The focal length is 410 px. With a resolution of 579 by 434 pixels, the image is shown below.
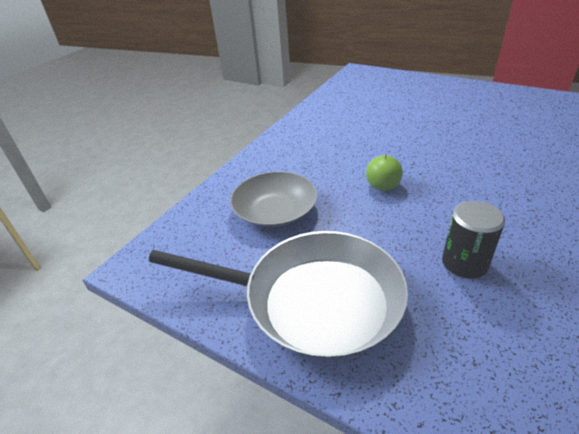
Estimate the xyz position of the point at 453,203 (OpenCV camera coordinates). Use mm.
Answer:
(326, -27, 813)

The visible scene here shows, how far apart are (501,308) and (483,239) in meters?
0.112

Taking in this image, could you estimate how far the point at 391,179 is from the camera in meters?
0.818

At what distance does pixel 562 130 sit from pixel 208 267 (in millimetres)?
914

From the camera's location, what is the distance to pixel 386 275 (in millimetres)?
652

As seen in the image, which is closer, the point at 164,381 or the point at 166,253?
the point at 166,253

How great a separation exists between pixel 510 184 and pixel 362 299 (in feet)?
1.465

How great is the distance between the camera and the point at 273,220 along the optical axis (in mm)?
807

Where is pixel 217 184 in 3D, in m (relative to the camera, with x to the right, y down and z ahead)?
(-0.163, -0.075, 0.924)

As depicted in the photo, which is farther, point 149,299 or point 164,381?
point 164,381

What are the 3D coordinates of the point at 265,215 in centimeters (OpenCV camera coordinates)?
(-4.7, -0.2, 81.9)

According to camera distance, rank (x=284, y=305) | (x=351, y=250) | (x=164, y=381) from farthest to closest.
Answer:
1. (x=164, y=381)
2. (x=351, y=250)
3. (x=284, y=305)

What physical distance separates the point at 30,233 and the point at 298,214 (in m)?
2.012

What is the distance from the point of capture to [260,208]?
2.749 feet

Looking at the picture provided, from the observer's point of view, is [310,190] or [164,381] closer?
[310,190]

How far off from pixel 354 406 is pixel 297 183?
0.470 metres

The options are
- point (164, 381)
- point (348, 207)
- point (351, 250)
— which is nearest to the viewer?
point (351, 250)

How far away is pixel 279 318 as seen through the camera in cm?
62.7

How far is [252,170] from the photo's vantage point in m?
0.957

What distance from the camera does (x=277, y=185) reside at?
87.8cm

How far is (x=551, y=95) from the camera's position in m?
1.139

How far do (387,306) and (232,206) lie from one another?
0.349 meters

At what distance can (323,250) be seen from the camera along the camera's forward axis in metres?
0.713
